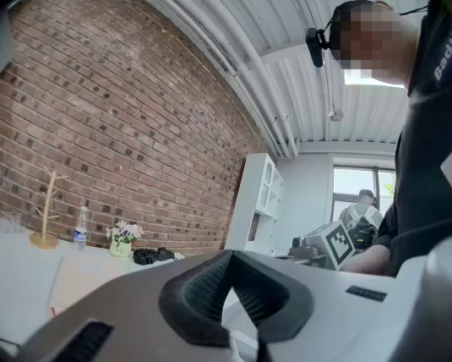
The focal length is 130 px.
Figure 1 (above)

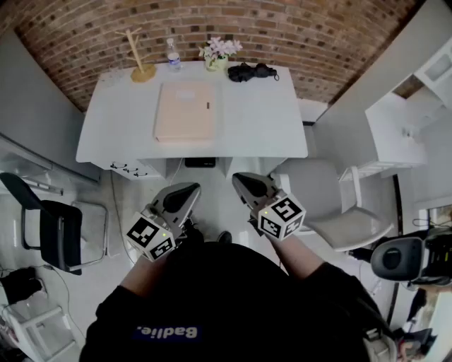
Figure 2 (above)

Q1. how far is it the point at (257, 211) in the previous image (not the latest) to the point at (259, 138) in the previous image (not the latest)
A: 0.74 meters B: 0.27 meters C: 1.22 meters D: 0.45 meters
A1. C: 1.22 meters

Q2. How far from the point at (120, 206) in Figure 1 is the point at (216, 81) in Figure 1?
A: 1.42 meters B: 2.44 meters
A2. A: 1.42 meters

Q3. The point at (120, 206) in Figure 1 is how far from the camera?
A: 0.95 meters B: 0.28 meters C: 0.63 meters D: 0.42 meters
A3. C: 0.63 meters

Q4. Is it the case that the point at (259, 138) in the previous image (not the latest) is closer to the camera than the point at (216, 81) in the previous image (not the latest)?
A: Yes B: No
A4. B: No

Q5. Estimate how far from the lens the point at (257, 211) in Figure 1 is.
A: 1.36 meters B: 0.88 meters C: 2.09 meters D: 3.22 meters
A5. A: 1.36 meters

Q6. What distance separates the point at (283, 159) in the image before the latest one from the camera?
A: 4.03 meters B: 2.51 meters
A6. B: 2.51 meters

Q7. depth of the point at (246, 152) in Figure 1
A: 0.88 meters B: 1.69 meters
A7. B: 1.69 meters

